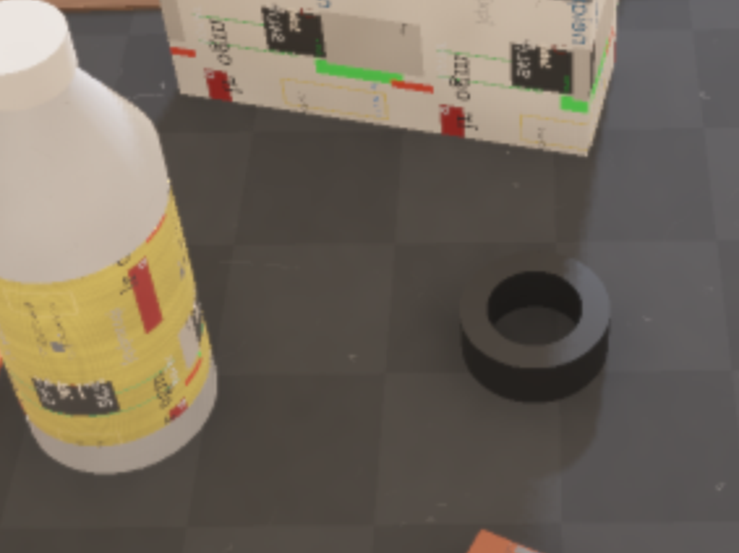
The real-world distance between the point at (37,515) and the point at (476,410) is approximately 14.1 centimetres.
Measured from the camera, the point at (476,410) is 52.4 centimetres away.
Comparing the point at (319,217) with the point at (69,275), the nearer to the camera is the point at (69,275).
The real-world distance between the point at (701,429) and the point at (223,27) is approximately 23.3 centimetres.
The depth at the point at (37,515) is 51.4 centimetres.
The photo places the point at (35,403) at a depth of 50.2 centimetres.
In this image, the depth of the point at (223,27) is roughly 59.9 centimetres.
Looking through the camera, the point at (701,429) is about 51.1 centimetres away.
